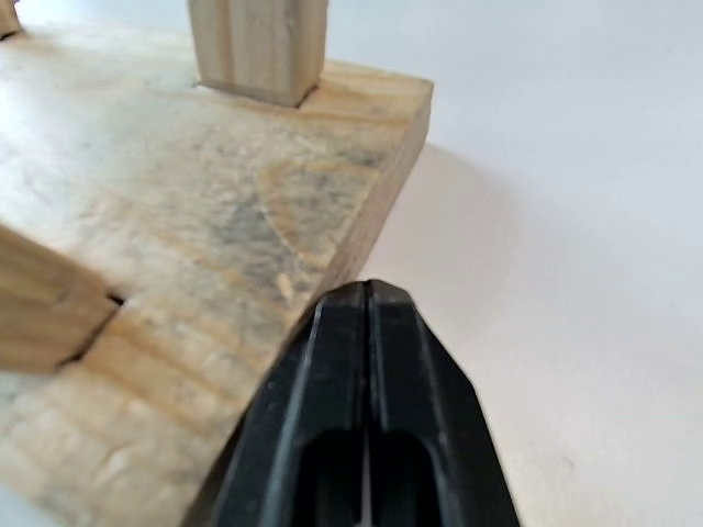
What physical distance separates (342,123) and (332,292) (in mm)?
62

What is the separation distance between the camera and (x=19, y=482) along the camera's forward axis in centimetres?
6.2

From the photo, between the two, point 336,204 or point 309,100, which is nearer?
point 336,204

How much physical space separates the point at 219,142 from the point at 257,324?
66 mm

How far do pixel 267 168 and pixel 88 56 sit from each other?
0.370 ft

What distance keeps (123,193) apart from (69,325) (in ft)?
0.14

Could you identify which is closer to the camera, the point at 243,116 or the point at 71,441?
the point at 71,441

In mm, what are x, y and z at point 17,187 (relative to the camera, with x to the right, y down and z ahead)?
(-98, -27, 95)

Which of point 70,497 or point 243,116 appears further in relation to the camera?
point 243,116

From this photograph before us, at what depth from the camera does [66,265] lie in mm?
69

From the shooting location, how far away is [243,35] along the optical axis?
0.11m

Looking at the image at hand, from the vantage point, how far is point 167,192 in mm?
95

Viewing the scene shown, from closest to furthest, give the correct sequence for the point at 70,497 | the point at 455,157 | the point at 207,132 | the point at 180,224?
the point at 70,497
the point at 180,224
the point at 207,132
the point at 455,157

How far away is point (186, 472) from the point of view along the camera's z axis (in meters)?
0.06

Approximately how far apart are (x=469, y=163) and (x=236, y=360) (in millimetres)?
112

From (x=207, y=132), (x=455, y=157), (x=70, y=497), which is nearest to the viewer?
(x=70, y=497)

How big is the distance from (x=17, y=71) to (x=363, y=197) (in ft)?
0.53

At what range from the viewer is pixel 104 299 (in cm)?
7.5

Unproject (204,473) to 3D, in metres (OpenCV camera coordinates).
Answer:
(-0.028, 0.036, 0.062)

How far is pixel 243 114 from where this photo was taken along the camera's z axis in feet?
0.38

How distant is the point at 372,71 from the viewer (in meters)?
0.13

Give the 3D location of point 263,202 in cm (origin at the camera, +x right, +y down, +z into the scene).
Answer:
(-2.7, -2.2, 9.3)

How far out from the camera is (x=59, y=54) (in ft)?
0.46
